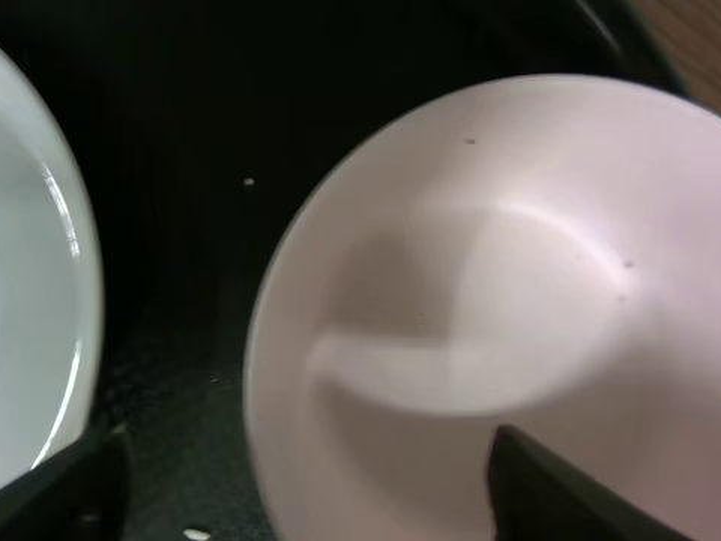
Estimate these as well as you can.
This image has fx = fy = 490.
If a printed copy of the photo were rotated by 180 degrees twice, where would the shallow black tray at pixel x=208, y=92 be, left or right? Return JSON. Answer: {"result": "left"}
From the middle of the image, which direction, left or right, should a sideways sweep go so that it meets the white round plate at pixel x=527, y=275 on its way to the border? Return JSON. Answer: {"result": "right"}
Would the white round plate at pixel x=527, y=275 be cut away before the middle if you cropped the photo bit by bit from its right side? Return JSON. Answer: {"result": "yes"}
If someone looks at this photo as it is, which side, left or right, should they search for the shallow black tray at pixel x=208, y=92? Return JSON. Answer: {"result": "left"}
